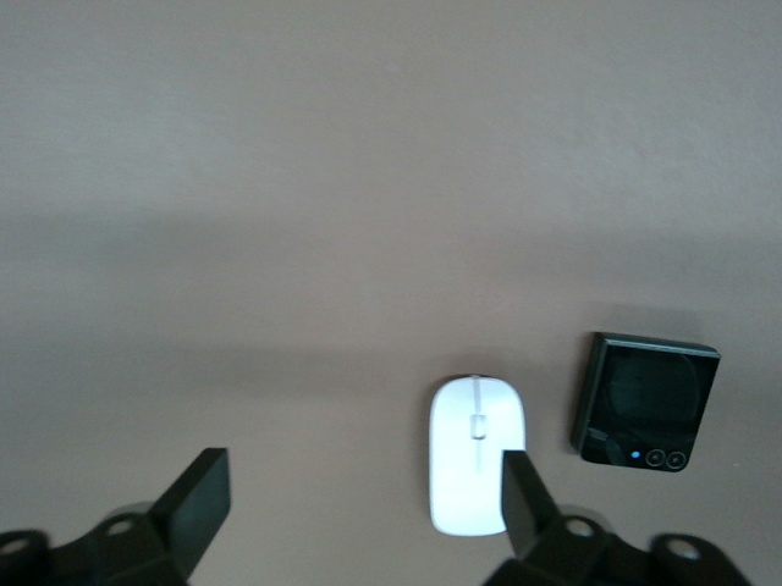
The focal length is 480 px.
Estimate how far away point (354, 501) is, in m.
0.32
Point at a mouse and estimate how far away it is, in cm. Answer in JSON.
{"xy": [477, 469], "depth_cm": 28.7}
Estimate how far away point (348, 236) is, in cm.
28.3
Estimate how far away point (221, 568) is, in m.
0.33
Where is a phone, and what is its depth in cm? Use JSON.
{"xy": [646, 398], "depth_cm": 28.9}
